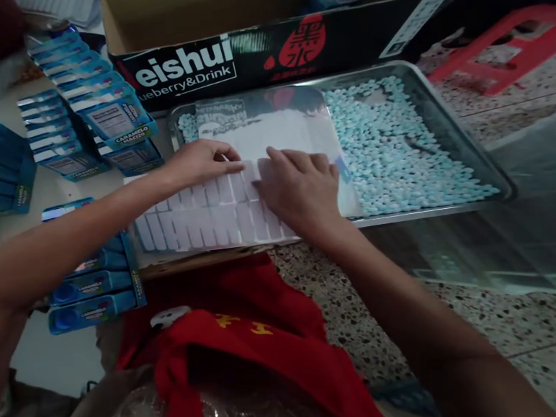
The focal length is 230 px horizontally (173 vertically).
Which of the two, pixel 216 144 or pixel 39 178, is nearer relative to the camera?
pixel 216 144

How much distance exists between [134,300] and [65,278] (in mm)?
102

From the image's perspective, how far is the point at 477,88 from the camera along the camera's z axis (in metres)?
1.680

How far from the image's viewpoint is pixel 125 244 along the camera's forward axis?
319mm

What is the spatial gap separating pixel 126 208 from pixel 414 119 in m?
0.555

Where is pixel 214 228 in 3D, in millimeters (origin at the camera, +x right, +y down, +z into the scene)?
(-93, 40, 335)

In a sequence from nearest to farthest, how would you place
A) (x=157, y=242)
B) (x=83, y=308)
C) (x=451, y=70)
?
(x=83, y=308) → (x=157, y=242) → (x=451, y=70)

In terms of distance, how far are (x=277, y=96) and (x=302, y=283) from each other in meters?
0.945

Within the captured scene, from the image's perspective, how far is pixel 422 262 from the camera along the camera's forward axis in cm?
77.6

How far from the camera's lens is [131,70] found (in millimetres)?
319

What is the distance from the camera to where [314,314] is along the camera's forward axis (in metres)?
0.472

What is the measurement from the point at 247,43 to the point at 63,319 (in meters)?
0.593

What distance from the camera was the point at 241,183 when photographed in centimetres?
34.3

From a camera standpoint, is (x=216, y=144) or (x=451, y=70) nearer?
(x=216, y=144)

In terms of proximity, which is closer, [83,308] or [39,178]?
[83,308]

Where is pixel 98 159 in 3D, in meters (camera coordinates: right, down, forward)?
(-0.316, -0.118, 0.339)

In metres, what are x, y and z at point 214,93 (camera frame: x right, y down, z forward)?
(-0.125, -0.309, 0.442)

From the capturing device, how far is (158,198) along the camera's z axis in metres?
0.225

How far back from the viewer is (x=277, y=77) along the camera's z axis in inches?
17.97

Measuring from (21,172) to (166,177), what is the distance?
38.4cm

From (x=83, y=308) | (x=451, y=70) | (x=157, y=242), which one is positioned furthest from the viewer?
(x=451, y=70)

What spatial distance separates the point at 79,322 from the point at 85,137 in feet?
1.188

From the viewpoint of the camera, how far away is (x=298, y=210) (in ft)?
0.959
